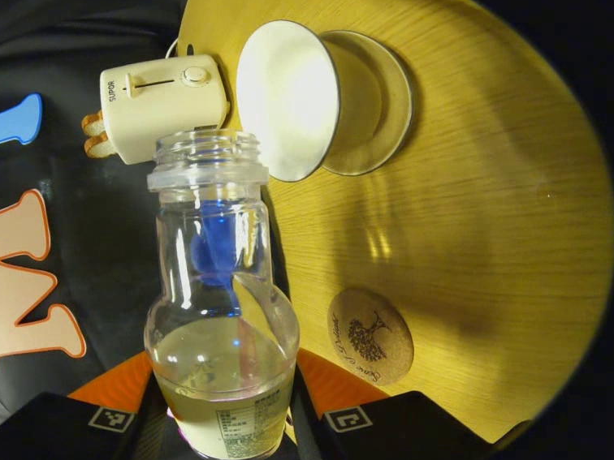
Could you figure out which of the saucer at pixel (372, 109) and the round cork coaster at pixel (370, 336) is farther away?
Of the saucer at pixel (372, 109) and the round cork coaster at pixel (370, 336), the more distant from the viewpoint is the round cork coaster.
What's the depth to the surface at (173, 242)?
Relative to the camera, the surface at (173, 242) sits at a depth of 7 cm.
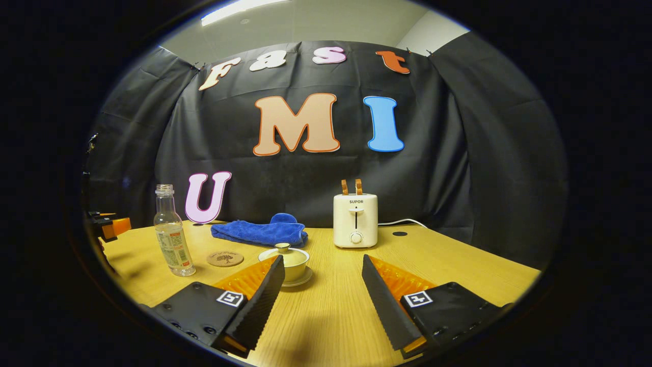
Could you figure out which of the cream teacup at pixel (288, 262) and the round brown coaster at pixel (225, 258) is farther away?
Of the cream teacup at pixel (288, 262) and the round brown coaster at pixel (225, 258), the more distant from the viewpoint is the round brown coaster.
What's the depth to the surface at (396, 88)?
Relative to the camera, the surface at (396, 88) sits at a depth of 67 cm.
